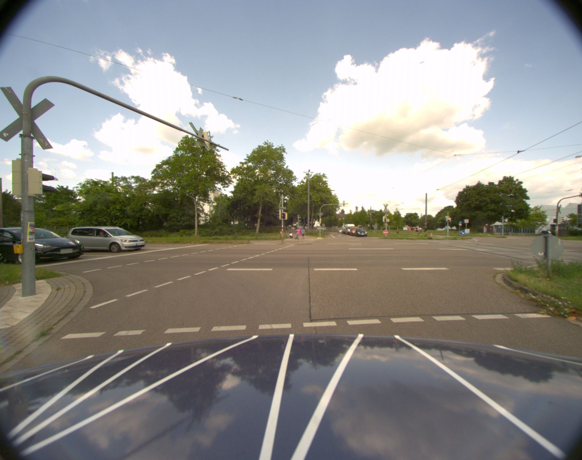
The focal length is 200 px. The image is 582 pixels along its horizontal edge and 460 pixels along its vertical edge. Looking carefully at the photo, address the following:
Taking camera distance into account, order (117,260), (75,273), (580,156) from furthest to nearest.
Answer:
(580,156)
(117,260)
(75,273)

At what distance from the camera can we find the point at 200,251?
1380cm

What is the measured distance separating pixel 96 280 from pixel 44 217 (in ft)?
170

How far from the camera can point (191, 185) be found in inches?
1063

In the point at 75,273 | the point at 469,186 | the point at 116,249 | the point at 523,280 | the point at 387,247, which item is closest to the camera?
the point at 523,280

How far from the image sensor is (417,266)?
26.6ft

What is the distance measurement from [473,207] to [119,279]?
6246 cm

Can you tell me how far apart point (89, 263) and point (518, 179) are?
70949mm

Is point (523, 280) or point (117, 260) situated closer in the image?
point (523, 280)

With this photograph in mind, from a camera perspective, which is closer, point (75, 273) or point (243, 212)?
point (75, 273)

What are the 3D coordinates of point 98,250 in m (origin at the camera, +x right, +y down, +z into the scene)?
(-11.82, 1.12, 12.50)

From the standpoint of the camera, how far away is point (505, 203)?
43.0 metres

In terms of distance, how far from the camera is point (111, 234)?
13.6 meters

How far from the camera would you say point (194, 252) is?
13416 millimetres

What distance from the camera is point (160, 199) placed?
3306 centimetres

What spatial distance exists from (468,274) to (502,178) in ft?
193

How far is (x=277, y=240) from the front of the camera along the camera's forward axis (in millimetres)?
26107

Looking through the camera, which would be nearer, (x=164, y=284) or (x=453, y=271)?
(x=164, y=284)

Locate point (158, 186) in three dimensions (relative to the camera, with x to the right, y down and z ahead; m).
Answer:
(-20.19, -6.86, 30.84)

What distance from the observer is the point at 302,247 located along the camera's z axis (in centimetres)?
1619

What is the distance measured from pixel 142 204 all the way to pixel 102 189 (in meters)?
5.92

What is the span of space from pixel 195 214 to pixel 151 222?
34.6 feet

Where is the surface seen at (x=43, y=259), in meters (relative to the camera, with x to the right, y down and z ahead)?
(-10.79, 1.18, 8.88)
